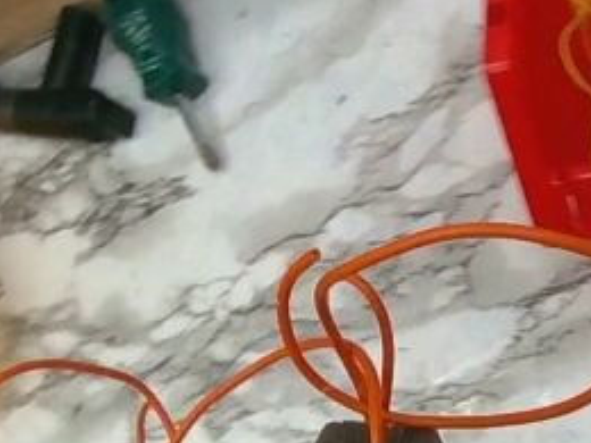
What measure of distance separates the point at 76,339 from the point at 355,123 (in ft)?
0.55

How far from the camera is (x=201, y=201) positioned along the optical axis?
1.328ft

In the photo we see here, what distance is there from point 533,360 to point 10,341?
26.6cm

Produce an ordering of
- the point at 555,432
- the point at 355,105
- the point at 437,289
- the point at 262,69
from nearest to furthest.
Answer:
the point at 555,432, the point at 437,289, the point at 355,105, the point at 262,69

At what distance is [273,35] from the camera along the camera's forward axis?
0.40 metres

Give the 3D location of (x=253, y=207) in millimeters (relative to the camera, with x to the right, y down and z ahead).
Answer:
(-17, -5, 388)

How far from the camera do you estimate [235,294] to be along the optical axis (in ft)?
1.26

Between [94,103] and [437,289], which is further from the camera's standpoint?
[94,103]

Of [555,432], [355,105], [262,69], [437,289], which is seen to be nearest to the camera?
[555,432]

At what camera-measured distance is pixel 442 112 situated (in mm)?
348

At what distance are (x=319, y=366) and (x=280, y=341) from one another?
0.070 ft

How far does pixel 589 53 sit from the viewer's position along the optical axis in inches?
10.78

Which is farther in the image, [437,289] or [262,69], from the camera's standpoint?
[262,69]

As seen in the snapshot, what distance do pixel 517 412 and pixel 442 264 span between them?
2.48 inches

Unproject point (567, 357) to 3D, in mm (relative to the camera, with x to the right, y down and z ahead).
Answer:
(94, 47, 298)

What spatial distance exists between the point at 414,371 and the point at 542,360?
50 millimetres

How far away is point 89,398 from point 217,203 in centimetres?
10.8

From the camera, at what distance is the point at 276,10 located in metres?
0.41

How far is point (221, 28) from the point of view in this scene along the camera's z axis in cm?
42.0

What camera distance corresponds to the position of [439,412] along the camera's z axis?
0.32 metres

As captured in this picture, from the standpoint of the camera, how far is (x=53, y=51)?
1.474 feet

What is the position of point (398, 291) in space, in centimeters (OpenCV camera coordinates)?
(4.0, 2.7, 34.0)
